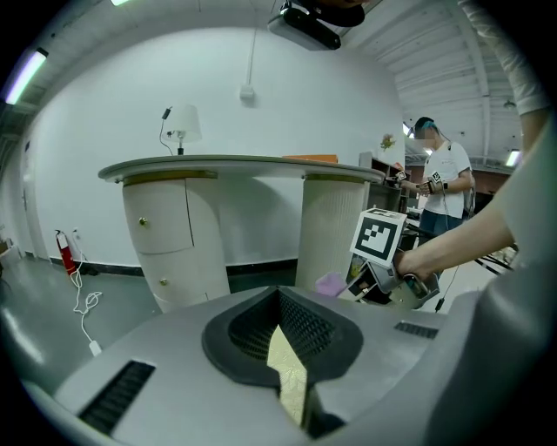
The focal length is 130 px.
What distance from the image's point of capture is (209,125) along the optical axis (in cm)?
67.3

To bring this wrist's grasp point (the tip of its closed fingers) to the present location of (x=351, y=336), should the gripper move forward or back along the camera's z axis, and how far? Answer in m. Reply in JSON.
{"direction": "back", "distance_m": 0.068}

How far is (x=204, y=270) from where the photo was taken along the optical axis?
0.456m

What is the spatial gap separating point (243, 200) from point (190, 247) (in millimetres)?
522

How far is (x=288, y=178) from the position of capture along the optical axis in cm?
89.5

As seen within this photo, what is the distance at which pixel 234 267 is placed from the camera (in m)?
0.963

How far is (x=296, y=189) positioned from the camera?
3.057 ft

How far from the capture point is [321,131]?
2.837ft

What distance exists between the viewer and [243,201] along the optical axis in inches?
33.89

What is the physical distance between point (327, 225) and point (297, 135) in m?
0.717

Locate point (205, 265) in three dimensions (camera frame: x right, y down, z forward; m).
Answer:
(-0.274, 0.163, 0.462)

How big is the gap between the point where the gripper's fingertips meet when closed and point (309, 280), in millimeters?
578

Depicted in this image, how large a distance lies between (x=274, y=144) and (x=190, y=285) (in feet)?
3.022

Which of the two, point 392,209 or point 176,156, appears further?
point 392,209

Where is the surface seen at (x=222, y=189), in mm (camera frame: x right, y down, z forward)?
(-351, -220, 803)

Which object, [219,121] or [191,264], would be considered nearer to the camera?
[191,264]

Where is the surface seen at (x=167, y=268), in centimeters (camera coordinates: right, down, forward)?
(-36.9, 15.4, 35.7)

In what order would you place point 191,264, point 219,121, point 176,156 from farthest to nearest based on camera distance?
1. point 219,121
2. point 191,264
3. point 176,156

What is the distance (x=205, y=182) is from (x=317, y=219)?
44.9 cm

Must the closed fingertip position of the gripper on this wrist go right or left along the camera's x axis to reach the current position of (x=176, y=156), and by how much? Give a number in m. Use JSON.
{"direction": "left", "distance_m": 0.250}

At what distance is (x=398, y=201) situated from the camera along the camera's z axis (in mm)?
1162

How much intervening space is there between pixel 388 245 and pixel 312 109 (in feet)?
3.678

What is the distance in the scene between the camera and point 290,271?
1052 mm

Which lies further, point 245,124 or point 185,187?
point 245,124

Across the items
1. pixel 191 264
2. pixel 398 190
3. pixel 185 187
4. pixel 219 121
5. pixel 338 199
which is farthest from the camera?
pixel 398 190

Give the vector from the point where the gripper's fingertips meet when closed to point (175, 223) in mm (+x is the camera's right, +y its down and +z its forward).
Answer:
(-321, -53, 239)

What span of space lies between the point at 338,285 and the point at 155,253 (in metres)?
0.523
